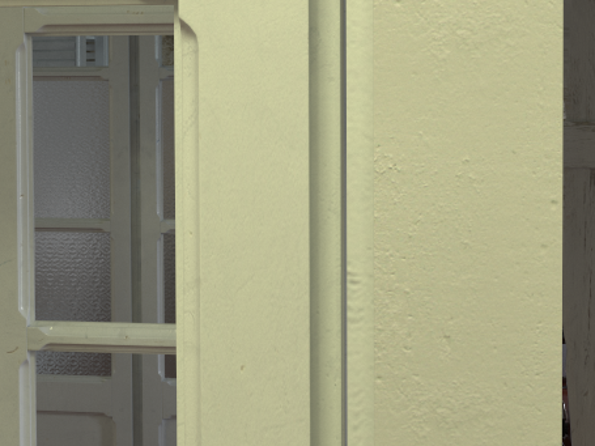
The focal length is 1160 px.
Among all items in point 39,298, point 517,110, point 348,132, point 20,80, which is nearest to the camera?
point 517,110

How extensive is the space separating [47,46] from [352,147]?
8.29 ft

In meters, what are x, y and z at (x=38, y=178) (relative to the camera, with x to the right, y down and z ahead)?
(-0.70, -0.12, 3.12)

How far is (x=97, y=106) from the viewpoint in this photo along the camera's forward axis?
308cm

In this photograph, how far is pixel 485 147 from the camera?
0.63 meters

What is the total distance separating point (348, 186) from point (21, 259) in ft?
3.27

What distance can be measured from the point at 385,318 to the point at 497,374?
0.22 ft

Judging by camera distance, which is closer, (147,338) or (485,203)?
(485,203)

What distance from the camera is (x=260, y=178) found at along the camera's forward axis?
68 centimetres

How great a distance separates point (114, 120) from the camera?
307 cm

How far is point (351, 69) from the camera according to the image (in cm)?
67

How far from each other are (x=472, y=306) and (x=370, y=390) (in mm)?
90

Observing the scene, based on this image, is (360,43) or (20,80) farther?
(20,80)

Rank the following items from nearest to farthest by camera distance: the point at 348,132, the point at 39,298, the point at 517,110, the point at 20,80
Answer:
the point at 517,110 < the point at 348,132 < the point at 20,80 < the point at 39,298

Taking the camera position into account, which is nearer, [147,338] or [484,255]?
[484,255]

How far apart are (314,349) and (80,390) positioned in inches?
101

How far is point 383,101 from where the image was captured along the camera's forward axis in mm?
633

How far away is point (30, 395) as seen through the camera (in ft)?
5.31

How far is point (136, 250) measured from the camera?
10.3ft

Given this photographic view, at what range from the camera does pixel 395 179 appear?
0.64 meters

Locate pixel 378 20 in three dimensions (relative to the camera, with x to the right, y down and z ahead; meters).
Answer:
(0.04, -0.11, 0.63)

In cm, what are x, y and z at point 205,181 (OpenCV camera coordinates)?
(-5, -2, 68)

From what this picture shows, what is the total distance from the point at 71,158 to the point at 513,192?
8.46ft
